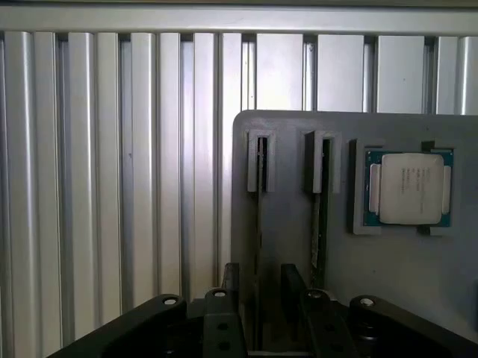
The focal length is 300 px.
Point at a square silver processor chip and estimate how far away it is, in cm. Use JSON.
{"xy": [412, 175], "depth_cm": 17.2}
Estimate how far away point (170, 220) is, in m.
0.197
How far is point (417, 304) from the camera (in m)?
0.189
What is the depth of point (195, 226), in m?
0.197
